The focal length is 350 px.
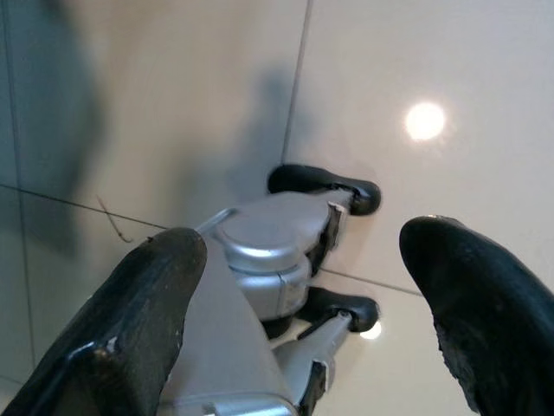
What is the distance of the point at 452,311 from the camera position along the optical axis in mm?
78

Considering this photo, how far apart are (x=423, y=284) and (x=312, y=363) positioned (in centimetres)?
34.5

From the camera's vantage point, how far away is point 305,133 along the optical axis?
0.60 meters

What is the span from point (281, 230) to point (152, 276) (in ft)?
0.70

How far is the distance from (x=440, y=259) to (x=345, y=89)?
1.722 ft

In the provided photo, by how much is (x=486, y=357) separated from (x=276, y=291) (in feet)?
0.65

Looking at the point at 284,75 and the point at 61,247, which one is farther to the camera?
the point at 61,247

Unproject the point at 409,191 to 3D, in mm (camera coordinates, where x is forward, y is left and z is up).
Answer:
(571, -220, 17)

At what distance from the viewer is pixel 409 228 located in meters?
0.10

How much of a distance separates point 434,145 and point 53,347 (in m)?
0.58

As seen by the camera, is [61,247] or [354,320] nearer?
[354,320]

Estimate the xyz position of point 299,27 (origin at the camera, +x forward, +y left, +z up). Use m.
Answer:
(0.556, -0.038, 0.277)

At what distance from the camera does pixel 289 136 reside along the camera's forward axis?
602mm

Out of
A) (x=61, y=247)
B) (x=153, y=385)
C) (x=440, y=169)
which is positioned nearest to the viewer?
(x=153, y=385)

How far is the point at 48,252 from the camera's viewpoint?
83.9cm

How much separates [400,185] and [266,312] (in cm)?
38.9

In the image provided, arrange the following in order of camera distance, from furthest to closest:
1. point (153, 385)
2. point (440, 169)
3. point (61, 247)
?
1. point (61, 247)
2. point (440, 169)
3. point (153, 385)

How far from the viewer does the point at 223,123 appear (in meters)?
0.61

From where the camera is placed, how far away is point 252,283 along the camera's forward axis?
253mm

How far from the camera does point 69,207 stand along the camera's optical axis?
2.646 feet

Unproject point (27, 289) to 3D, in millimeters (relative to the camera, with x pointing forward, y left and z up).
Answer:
(877, 624, -223)

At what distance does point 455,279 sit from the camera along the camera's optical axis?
76 millimetres

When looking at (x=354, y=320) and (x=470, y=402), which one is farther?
(x=354, y=320)
